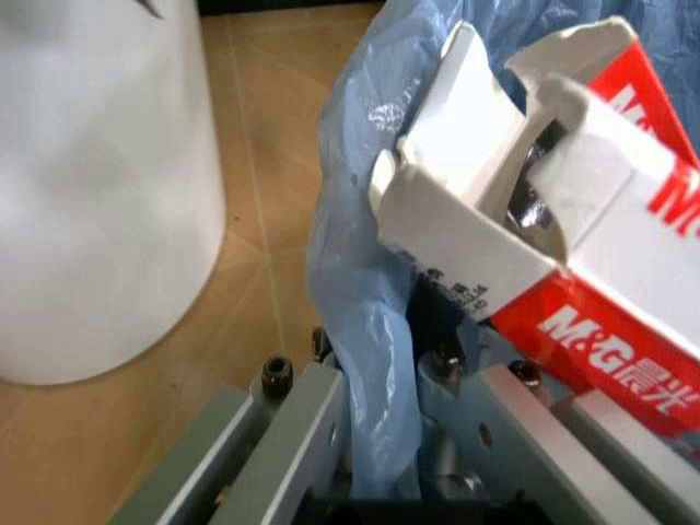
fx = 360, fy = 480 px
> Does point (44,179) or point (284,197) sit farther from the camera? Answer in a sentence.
Between point (44,179) and point (284,197), the more distant from the lens is point (284,197).
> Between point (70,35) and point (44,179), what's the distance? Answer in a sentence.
The distance from point (70,35) to point (44,179) is 78 mm.
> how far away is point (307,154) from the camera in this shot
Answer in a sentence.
Relative to the camera, point (307,154) sits at a depth of 579 mm.
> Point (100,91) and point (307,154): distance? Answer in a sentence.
A string stretched from point (100,91) to point (307,154) would measure 366 mm.
